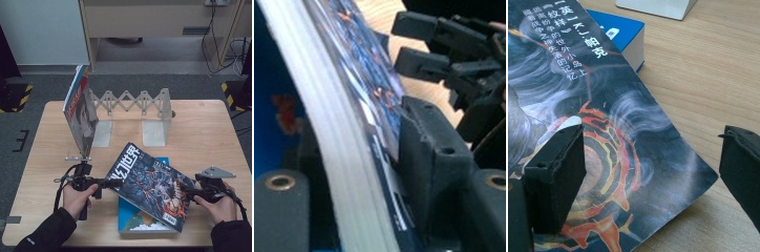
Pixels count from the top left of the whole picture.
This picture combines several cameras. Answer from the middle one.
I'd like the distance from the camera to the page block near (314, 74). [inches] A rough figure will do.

Estimated at 3 in.

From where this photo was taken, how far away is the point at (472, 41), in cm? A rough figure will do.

Close to 34 cm.

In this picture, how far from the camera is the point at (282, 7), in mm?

Its depth is about 73 mm.

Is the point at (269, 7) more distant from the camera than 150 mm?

nope

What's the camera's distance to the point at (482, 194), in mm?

Depth: 72 mm.

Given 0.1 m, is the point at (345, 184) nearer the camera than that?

yep

